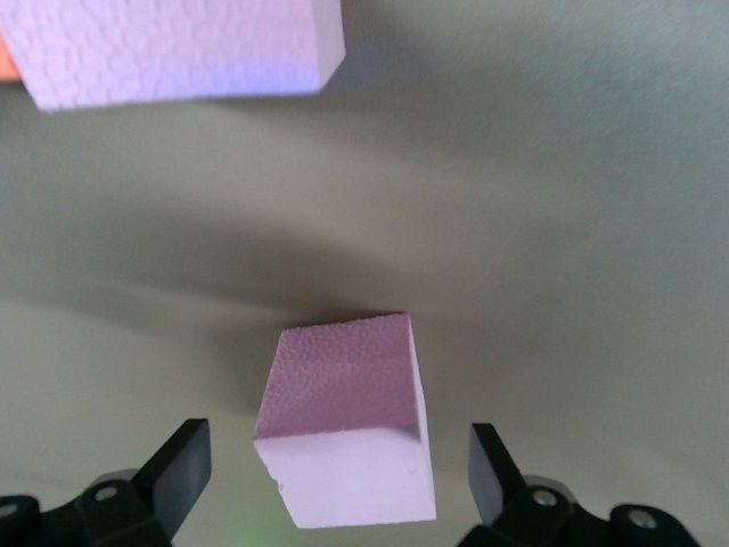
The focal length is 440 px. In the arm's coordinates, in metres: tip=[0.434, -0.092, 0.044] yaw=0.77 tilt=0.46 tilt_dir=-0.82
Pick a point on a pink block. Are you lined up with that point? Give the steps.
Pink block: at (340, 441)
Where the gripper would land: (340, 445)
Error right in the image ≈ 0.001 m
Error up in the image ≈ 0.012 m
Image right, in the arm's axes = (cos(yaw), sin(yaw)) = (cos(0.77), sin(0.77)) = (0.718, 0.696)
Image up, in the arm's axes = (-sin(yaw), cos(yaw)) = (-0.696, 0.718)
Move = error right * image right + error up * image up = 0.001 * (0.718, 0.696) + 0.012 * (-0.696, 0.718) = (-0.008, 0.009) m
Target = tip + move = (0.434, -0.092) + (-0.008, 0.009) = (0.426, -0.083) m
Length of the move = sqrt((-0.008)^2 + 0.009^2) = 0.012 m
Lined up (within 0.02 m)? 0.012 < 0.02, so yes
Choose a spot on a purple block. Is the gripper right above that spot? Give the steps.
Purple block: at (82, 51)
Where the gripper would land: (340, 445)
Error right in the image ≈ -0.042 m
Error up in the image ≈ 0.133 m
Image right, in the arm's axes = (cos(yaw), sin(yaw)) = (cos(0.77), sin(0.77)) = (0.718, 0.696)
Image up, in the arm's axes = (-sin(yaw), cos(yaw)) = (-0.696, 0.718)
Move = error right * image right + error up * image up = -0.042 * (0.718, 0.696) + 0.133 * (-0.696, 0.718) = (-0.123, 0.066) m
Target = tip + move = (0.434, -0.092) + (-0.123, 0.066) = (0.311, -0.026) m
Length of the move = sqrt((-0.123)^2 + 0.066^2) = 0.140 m
Lined up (within 0.02 m)? 0.140 >= 0.02, so no
